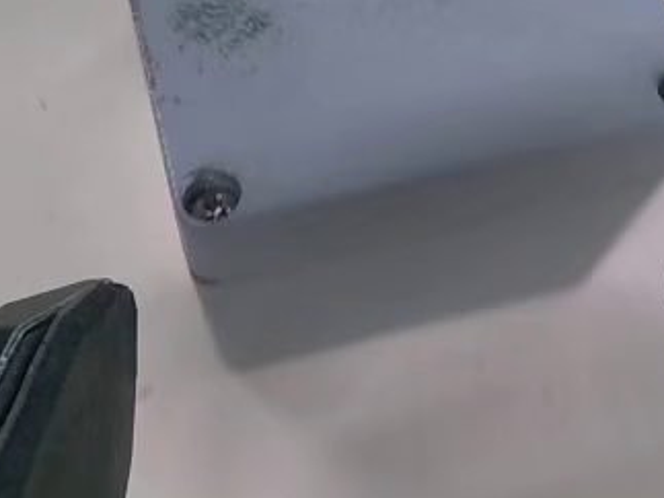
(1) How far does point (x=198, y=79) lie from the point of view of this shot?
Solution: About 4.1 inches.
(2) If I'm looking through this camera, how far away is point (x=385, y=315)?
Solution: About 5.3 inches.
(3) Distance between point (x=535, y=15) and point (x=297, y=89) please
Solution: About 1.3 inches.
